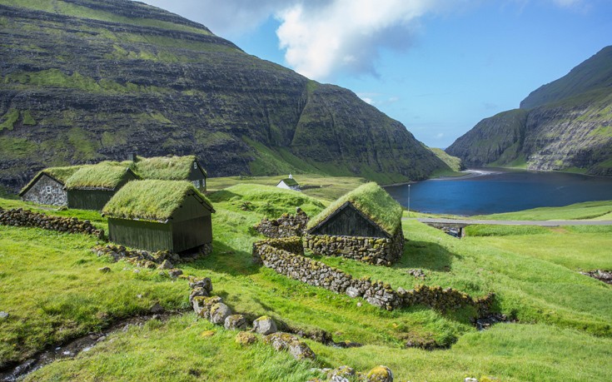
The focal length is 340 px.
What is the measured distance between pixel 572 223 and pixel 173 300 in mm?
69438

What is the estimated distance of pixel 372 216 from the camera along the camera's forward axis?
2503 cm

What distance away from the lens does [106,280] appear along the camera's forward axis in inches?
530

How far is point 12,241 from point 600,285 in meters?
41.9

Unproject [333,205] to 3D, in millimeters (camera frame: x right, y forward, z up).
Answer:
(2118, 26438, -1155)

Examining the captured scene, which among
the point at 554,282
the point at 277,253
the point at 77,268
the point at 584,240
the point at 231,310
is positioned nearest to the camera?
the point at 231,310

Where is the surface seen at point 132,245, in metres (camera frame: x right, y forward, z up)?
(-12.12, 24.00, -3.79)

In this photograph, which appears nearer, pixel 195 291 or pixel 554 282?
pixel 195 291

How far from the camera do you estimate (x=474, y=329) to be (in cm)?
1647

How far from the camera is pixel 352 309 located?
656 inches

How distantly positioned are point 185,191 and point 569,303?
26.4 m

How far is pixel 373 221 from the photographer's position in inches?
975

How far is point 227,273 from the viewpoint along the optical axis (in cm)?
2069

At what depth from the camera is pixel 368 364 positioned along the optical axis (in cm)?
1002

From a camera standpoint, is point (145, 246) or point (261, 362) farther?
point (145, 246)

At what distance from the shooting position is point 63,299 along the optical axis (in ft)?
37.9

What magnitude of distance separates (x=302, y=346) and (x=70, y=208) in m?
42.3

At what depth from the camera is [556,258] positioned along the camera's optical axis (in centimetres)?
3700

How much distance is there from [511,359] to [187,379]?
10.8 metres

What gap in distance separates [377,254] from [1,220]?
2717 centimetres

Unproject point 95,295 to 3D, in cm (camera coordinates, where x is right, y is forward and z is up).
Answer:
(-736, 1198, -367)

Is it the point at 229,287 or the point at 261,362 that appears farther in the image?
the point at 229,287

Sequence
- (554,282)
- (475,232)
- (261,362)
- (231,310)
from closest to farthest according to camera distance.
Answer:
(261,362), (231,310), (554,282), (475,232)
